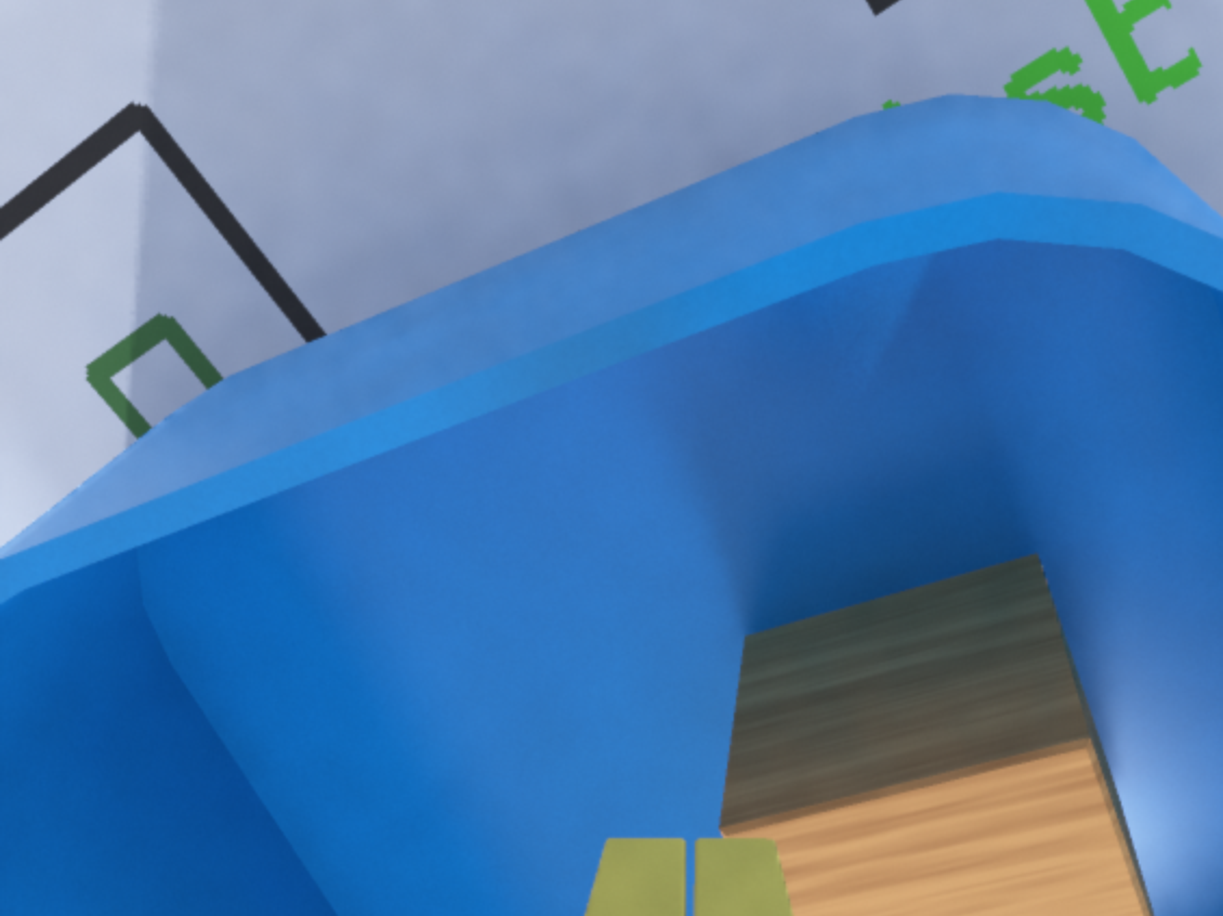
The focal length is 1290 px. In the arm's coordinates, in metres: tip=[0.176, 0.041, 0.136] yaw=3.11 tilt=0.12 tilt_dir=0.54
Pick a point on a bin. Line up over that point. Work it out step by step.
Bin: pixel (685, 507)
Where the gripper would land: (753, 490)
Offset right in the picture ≈ -0.011 m
Offset up in the picture ≈ -0.003 m
Picture right, in the arm's axes = (cos(yaw), sin(yaw)) = (cos(3.11), sin(3.11)) = (-1.000, 0.032)
Picture up, in the arm's axes = (-sin(yaw), cos(yaw)) = (-0.032, -1.000)
Move = offset right * picture right + offset up * picture up = -0.011 * (-1.000, 0.032) + (-0.003) * (-0.032, -1.000) = (0.011, 0.003) m
Target = tip + move = (0.176, 0.041) + (0.011, 0.003) = (0.187, 0.044) m
Distance to move = sqrt(0.011^2 + 0.003^2) = 0.011 m
Already lined up (within 0.02 m)? 0.011 < 0.02, so yes
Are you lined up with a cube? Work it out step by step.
Cube: pixel (938, 782)
Where the gripper would land: (753, 490)
Offset right in the picture ≈ 0.028 m
Offset up in the picture ≈ -0.016 m
Picture right, in the arm's axes = (cos(yaw), sin(yaw)) = (cos(3.11), sin(3.11)) = (-1.000, 0.032)
Picture up, in the arm's axes = (-sin(yaw), cos(yaw)) = (-0.032, -1.000)
Move = offset right * picture right + offset up * picture up = 0.028 * (-1.000, 0.032) + (-0.016) * (-0.032, -1.000) = (-0.027, 0.017) m
Target = tip + move = (0.176, 0.041) + (-0.027, 0.017) = (0.149, 0.058) m
Distance to move = sqrt((-0.027)^2 + 0.017^2) = 0.032 m
Lined up (within 0.02 m)? 0.032 >= 0.02, so no
